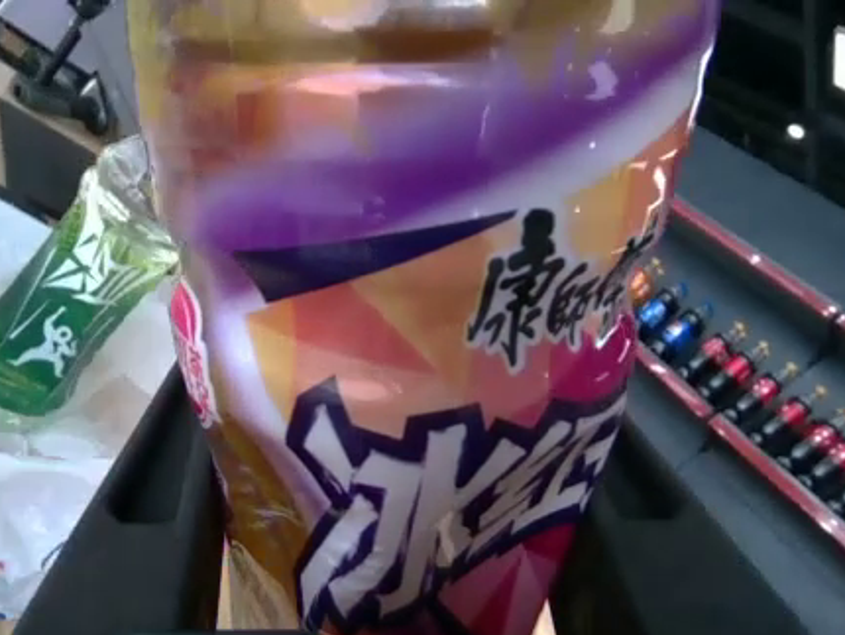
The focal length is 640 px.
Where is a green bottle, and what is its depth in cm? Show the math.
Pixel: (107, 256)
Opposite edges: (28, 265), (113, 329)
Span in the image = √((113 - 28)² + (329 - 265)²) = 106 px
Actual span ≈ 5.0 cm
Distance from the camera = focal length · actual span / span in the image = 640 · 5.0 / 106 = 30.2 cm
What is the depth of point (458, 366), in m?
0.07
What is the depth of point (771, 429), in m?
1.51
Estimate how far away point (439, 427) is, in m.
0.07
